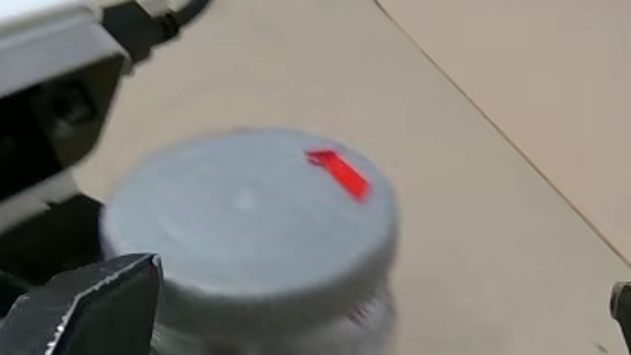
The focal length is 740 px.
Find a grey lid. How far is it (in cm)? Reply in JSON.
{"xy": [267, 248], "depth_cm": 12.9}
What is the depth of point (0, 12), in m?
0.142
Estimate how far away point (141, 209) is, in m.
0.142
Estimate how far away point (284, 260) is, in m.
0.126
